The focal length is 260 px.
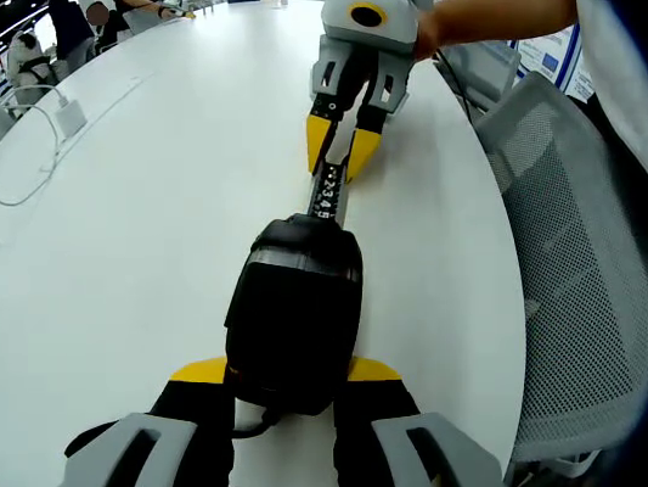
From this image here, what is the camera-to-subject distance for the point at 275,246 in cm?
8.2

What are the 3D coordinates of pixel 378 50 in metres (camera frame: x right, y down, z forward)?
(0.053, -0.167, 0.175)

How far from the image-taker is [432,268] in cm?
19.2

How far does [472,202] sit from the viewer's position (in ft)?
0.79

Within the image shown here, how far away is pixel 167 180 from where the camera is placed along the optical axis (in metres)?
0.20

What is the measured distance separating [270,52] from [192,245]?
444 millimetres

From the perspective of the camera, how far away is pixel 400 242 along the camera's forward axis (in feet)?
0.66

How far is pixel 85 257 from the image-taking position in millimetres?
152

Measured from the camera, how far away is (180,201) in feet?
0.64

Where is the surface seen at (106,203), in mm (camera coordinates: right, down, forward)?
(-210, -39, 182)

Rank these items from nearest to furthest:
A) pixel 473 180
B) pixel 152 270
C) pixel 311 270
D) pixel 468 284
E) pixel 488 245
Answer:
1. pixel 311 270
2. pixel 152 270
3. pixel 468 284
4. pixel 488 245
5. pixel 473 180

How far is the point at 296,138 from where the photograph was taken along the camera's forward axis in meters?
0.25

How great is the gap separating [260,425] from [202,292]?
9.5 cm

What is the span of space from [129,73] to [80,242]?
0.48 metres

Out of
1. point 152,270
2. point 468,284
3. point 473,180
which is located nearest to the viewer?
point 152,270

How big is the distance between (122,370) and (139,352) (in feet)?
0.07

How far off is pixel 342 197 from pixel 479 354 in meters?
0.17

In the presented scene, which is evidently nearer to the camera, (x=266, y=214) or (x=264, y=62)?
(x=266, y=214)

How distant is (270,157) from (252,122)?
69mm

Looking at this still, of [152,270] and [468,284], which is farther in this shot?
[468,284]

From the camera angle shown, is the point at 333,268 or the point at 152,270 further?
the point at 152,270

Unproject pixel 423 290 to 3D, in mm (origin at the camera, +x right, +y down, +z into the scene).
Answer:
(76, 35, 182)

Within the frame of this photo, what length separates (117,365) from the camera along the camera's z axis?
0.391 feet
